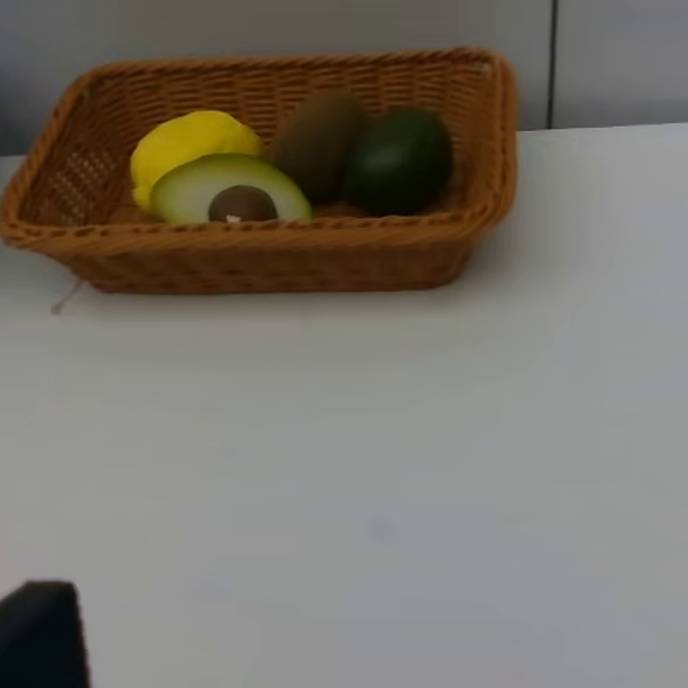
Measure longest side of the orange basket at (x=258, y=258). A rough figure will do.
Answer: 29 cm
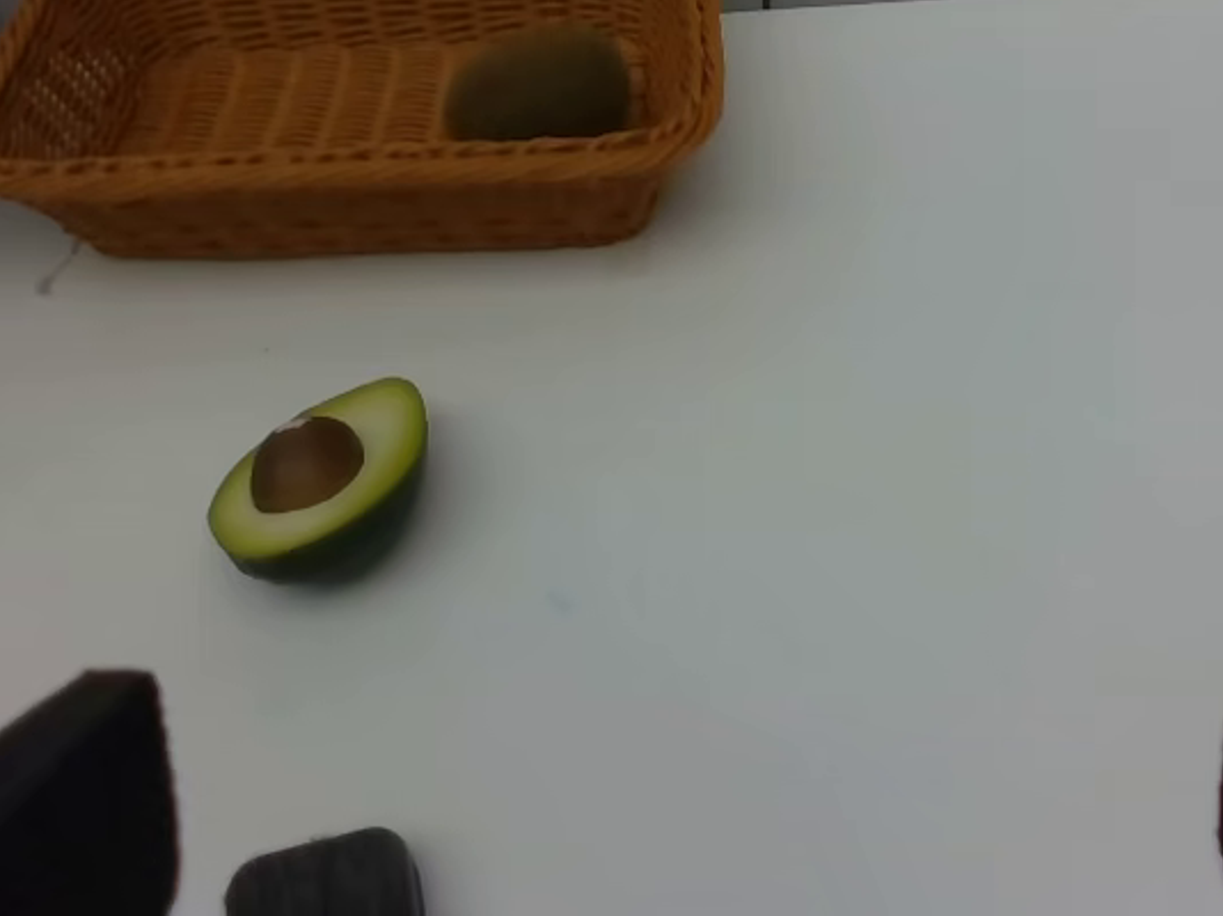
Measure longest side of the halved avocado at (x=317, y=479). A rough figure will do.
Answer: 8 cm
